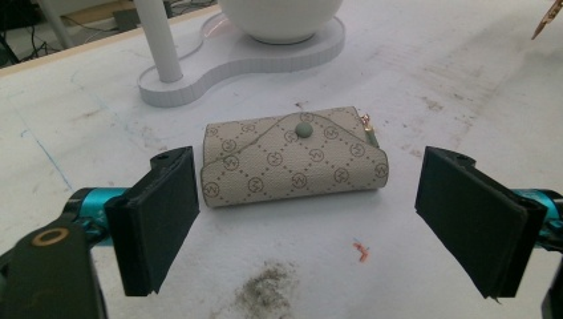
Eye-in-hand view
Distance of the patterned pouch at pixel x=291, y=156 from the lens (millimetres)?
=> It's 163 millimetres away.
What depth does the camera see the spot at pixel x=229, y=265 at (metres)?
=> It's roughly 0.145 metres from the lens.
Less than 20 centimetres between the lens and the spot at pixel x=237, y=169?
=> Yes
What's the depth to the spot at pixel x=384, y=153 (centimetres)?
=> Depth: 16.7 centimetres.
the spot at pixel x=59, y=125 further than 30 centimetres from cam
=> No
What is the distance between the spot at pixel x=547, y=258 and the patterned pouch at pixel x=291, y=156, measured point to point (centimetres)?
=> Just about 14.3 centimetres.
